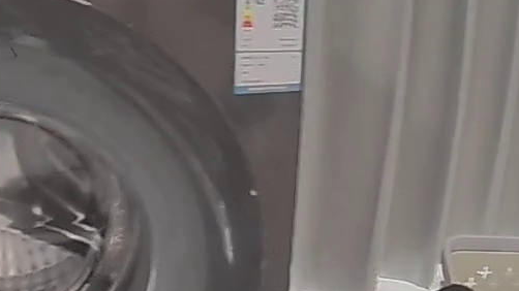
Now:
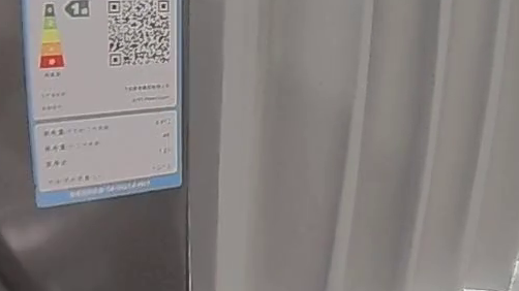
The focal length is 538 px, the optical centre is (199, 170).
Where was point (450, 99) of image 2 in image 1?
[475, 84]
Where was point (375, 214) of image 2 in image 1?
[412, 174]
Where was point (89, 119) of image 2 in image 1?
[261, 52]
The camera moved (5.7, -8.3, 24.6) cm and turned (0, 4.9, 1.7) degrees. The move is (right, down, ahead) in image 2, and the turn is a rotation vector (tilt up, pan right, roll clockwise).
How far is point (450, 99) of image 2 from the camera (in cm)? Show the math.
Same point in image 1: (475, 84)
Lens distortion: too large to triangulate
Estimated depth ≈ 97.7 cm
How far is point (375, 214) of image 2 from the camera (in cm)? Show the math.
Same point in image 1: (412, 174)
Lens distortion: too large to triangulate
Estimated depth ≈ 95.3 cm
